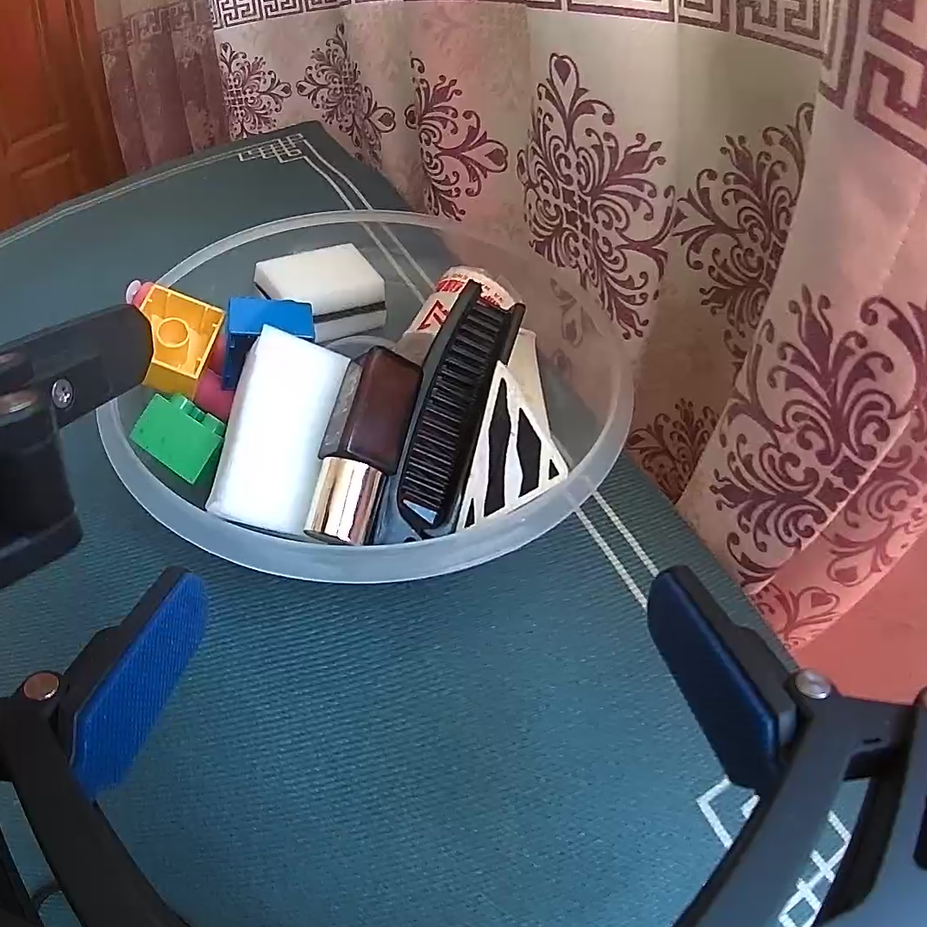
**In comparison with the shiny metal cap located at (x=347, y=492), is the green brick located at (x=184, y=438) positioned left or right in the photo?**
left

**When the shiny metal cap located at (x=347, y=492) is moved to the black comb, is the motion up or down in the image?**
up

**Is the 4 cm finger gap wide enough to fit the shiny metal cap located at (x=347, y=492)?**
yes

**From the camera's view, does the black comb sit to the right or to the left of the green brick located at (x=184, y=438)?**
right

